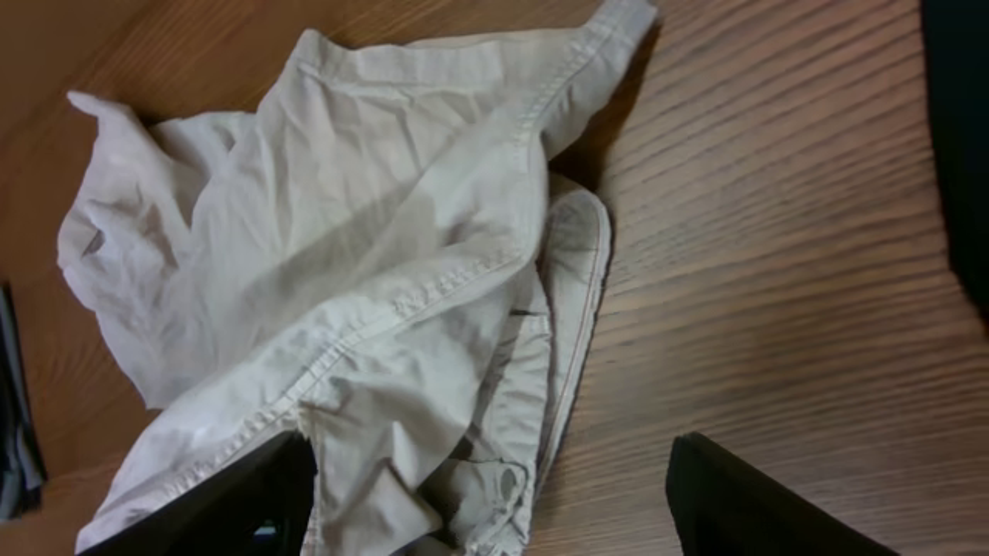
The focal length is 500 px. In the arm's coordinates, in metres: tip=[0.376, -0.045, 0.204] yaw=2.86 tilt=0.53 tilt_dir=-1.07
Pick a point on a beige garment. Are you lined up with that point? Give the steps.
Beige garment: at (303, 238)
Where the gripper would land: (632, 315)
Error right in the image ≈ -0.209 m
Error up in the image ≈ 0.045 m
Image right, in the arm's axes = (cos(yaw), sin(yaw)) = (cos(2.86), sin(2.86)) = (-0.961, 0.278)
Image up, in the arm's axes = (-sin(yaw), cos(yaw)) = (-0.278, -0.961)
Move = error right × image right + error up × image up = -0.209 × (-0.961, 0.278) + 0.045 × (-0.278, -0.961) = (0.188, -0.101) m
New position = tip + move = (0.376, -0.045) + (0.188, -0.101) = (0.564, -0.146) m
Distance to move = √(0.188² + (-0.101)²) = 0.213 m
Lined up (within 0.02 m)? 0.213 ≥ 0.02, so no
